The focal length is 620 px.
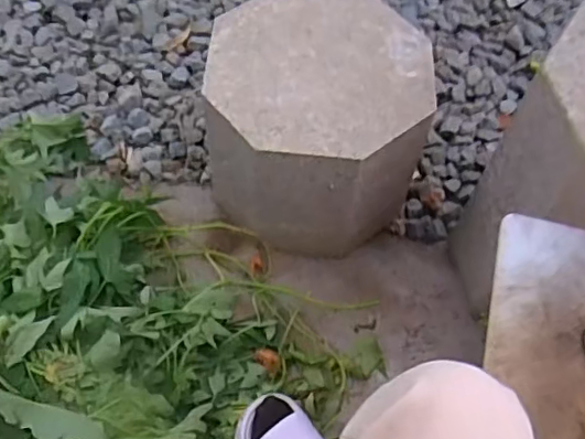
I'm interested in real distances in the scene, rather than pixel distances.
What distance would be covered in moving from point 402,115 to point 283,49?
18.0 cm

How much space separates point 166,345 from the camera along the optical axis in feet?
2.537

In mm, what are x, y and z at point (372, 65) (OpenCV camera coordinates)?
(101, -194, 790)

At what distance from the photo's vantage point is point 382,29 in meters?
0.817

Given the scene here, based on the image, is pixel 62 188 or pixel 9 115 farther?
pixel 9 115

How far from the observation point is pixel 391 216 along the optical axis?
0.926 meters

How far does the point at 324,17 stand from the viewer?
2.716ft

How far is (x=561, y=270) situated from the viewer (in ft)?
1.840

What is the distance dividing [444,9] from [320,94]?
0.564 meters

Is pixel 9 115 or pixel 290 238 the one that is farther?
pixel 9 115

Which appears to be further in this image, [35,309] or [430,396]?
[35,309]

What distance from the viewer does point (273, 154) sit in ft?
2.366

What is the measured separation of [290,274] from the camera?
0.884 meters

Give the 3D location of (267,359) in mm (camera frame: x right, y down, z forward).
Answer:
(-34, 187, 817)

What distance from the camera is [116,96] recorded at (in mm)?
1076

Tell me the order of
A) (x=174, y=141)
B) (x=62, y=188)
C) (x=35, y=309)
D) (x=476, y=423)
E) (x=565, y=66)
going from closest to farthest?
(x=476, y=423), (x=565, y=66), (x=35, y=309), (x=62, y=188), (x=174, y=141)

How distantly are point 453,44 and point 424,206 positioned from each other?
35.8 centimetres

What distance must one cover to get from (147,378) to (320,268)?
0.296 metres

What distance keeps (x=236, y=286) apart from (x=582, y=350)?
47.1 cm

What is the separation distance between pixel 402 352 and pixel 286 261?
0.206m

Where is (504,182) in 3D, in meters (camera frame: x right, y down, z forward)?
(0.248, -0.043, 0.730)

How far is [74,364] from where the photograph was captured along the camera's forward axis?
0.699 meters

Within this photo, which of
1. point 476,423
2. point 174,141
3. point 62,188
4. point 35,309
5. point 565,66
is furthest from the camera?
point 174,141
